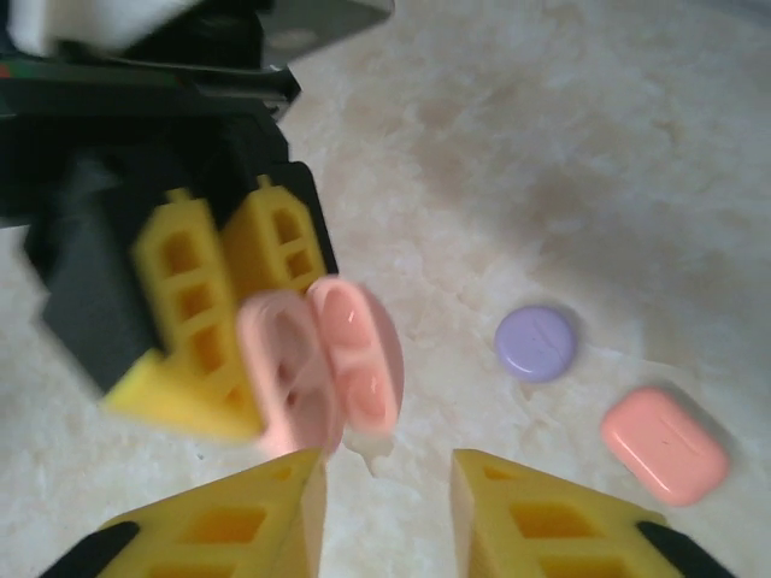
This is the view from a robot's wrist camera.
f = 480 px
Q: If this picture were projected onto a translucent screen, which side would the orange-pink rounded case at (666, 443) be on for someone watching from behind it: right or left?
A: left
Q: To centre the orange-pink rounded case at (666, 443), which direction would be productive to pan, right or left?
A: right
